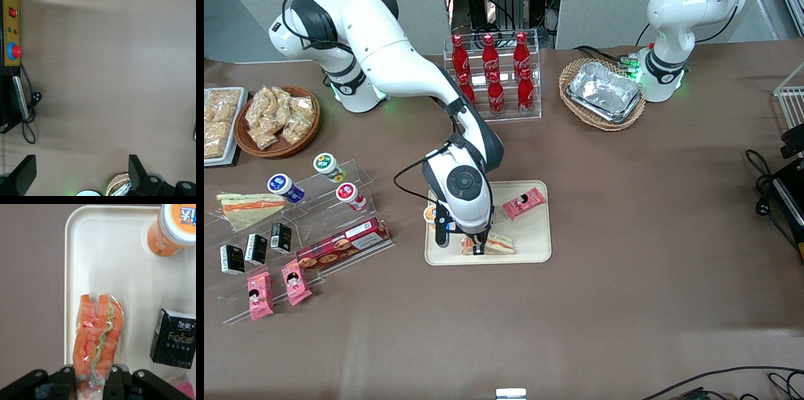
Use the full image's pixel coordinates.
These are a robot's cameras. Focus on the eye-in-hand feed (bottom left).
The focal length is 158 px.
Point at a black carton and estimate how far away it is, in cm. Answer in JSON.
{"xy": [177, 338], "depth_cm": 20.1}
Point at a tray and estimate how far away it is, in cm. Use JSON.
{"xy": [97, 257], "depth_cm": 22.2}
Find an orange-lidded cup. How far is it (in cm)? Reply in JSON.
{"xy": [187, 224], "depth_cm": 13.5}
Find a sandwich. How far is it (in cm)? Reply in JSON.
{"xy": [97, 339], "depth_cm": 14.0}
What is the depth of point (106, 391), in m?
0.08
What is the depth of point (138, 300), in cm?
22.7
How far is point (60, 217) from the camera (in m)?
0.22
